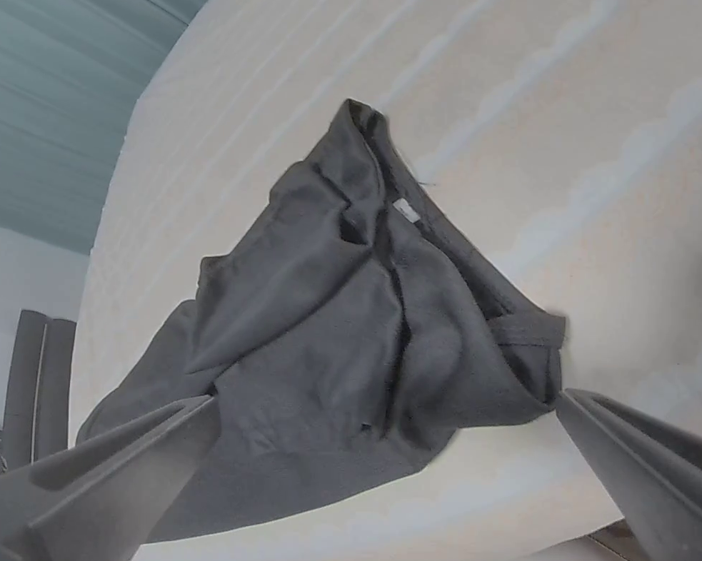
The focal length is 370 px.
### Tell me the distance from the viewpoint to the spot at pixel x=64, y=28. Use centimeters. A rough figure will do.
110cm

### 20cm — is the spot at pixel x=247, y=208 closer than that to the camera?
nope

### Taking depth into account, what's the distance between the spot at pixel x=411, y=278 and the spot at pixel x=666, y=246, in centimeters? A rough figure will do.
10cm

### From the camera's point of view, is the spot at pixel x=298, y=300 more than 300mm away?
nope

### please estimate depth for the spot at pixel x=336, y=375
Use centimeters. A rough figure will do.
17cm

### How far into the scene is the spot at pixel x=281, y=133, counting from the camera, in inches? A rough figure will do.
12in

